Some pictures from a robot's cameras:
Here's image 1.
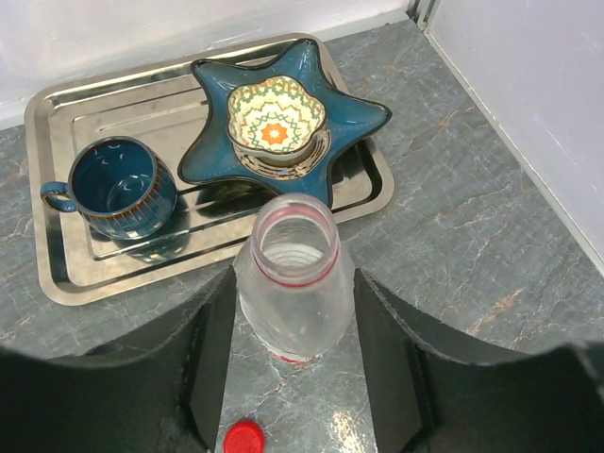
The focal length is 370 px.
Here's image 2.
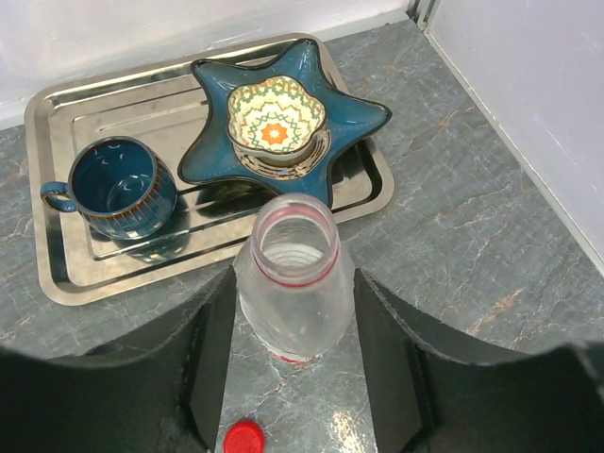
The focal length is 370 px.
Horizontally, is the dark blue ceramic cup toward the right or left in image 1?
left
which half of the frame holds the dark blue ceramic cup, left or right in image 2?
left
